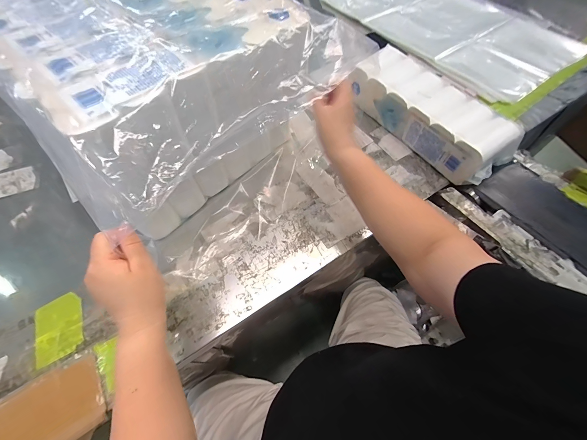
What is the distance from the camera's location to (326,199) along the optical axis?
1.779 ft

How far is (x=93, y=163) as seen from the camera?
0.873 ft

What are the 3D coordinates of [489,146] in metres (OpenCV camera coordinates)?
(0.437, -0.165, 0.579)

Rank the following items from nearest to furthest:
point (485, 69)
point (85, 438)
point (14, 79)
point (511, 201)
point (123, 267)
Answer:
point (123, 267)
point (14, 79)
point (85, 438)
point (511, 201)
point (485, 69)

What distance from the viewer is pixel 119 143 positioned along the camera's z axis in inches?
11.00

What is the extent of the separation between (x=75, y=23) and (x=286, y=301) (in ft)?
3.431

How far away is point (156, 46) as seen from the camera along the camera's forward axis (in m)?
0.355

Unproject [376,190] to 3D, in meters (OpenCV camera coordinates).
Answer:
(0.124, -0.044, 0.388)

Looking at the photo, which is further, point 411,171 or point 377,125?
point 377,125

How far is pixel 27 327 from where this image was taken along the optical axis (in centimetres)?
42.9

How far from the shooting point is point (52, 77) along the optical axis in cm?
32.1

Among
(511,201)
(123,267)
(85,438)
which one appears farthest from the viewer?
(511,201)

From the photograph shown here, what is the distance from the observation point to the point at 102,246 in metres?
0.280

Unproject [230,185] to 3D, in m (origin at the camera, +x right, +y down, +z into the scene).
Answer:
(-0.135, -0.074, 0.560)

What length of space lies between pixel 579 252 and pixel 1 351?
0.984 meters

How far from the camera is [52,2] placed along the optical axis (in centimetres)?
41.8

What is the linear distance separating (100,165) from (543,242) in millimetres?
703

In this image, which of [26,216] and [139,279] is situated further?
[26,216]

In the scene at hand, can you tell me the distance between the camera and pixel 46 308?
1.469ft

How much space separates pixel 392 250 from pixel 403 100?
360 mm

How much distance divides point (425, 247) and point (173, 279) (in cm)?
41.1

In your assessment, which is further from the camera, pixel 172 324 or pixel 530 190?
pixel 530 190

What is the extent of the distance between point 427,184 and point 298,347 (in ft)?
2.901
